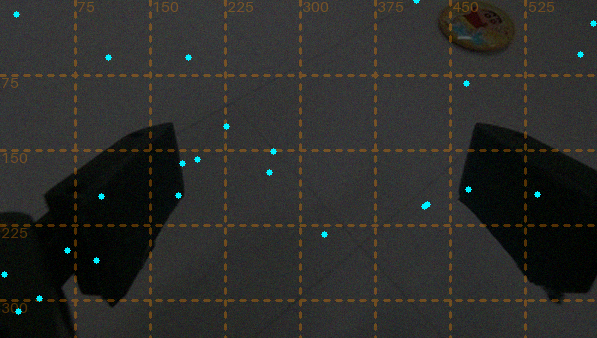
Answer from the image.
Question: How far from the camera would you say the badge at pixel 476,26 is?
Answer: Approximately 19.1 centimeters.

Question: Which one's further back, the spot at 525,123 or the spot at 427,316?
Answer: The spot at 525,123 is the farther one.

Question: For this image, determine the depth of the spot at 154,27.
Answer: Looks like 18.9 centimeters.

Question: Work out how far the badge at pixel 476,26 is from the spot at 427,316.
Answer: About 16.7 centimeters apart.

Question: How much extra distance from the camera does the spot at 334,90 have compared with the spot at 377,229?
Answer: It's 3.6 centimeters deeper.

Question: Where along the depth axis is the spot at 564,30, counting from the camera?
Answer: Looks like 20.2 centimeters.

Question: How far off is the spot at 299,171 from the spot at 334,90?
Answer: 5.2 centimeters

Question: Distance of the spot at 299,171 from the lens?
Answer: Looks like 14.8 centimeters.

